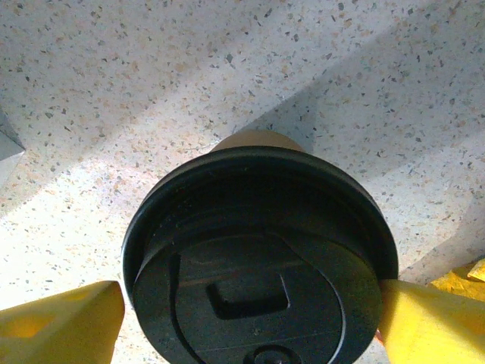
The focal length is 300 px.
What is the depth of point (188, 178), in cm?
8.0
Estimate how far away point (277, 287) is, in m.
0.08
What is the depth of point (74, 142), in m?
0.18
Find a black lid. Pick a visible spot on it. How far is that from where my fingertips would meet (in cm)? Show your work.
Where the fingertips would meet: at (248, 295), depth ≈ 9.3 cm
Black lid: at (258, 250), depth ≈ 7.2 cm
Ahead = object depth − fingertip depth = 7.2 − 9.3 = -2.1 cm
Right of the fingertips ≈ 0.2 cm
Down from the fingertips ≈ -1.9 cm
Straight-line distance = √(ahead² + right² + down²) = √((-2.1)² + 0.2² + (-1.9)²) = 2.8 cm
